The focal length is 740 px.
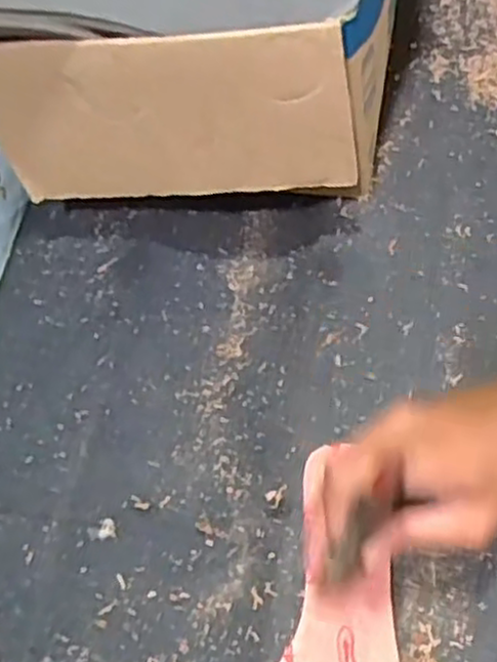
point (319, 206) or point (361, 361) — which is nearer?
point (361, 361)

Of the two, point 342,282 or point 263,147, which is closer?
point 263,147

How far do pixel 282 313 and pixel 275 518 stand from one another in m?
0.157

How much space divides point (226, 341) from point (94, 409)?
4.20 inches

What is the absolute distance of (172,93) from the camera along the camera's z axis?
0.465m

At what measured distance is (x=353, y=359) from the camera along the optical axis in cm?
52.1

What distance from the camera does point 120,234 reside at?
59.7 centimetres

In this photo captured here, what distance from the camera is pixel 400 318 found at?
526mm

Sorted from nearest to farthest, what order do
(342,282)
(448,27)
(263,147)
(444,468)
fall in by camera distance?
1. (444,468)
2. (263,147)
3. (342,282)
4. (448,27)

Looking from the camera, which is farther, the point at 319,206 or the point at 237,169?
the point at 319,206

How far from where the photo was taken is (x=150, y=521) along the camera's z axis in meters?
0.517

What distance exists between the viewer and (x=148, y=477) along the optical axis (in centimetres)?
53.2

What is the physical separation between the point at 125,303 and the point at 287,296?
0.391ft

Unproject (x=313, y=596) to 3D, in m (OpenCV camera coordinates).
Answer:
(0.041, 0.162, 0.445)

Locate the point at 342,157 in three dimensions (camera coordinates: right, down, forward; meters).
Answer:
(0.064, -0.113, 0.487)

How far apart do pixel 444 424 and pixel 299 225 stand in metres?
0.276

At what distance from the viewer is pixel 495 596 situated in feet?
1.434

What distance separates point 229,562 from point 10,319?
0.238 metres

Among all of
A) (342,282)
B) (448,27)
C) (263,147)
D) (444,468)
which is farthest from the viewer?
(448,27)

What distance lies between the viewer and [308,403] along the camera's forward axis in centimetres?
51.6

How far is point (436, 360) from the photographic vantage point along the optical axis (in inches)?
20.14

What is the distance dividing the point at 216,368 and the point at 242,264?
0.299ft

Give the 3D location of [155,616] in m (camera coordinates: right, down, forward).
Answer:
(-0.057, 0.186, 0.493)
